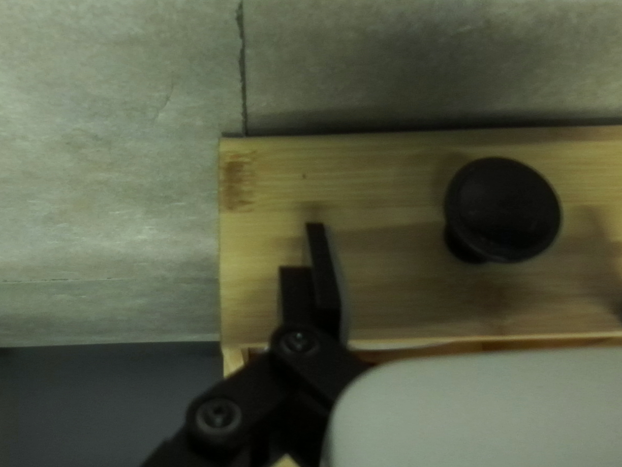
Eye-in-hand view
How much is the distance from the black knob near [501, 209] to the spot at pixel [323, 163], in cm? I get 5.5 centimeters.
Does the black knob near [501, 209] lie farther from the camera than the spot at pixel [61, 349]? No
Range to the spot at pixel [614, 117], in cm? The depth is 19.9 centimeters.
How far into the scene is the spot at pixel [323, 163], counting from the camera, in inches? Around 7.1 inches.
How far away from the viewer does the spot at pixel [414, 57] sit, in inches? Looks like 6.2 inches.
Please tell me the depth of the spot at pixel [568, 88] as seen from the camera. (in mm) It's about 179 millimeters away.
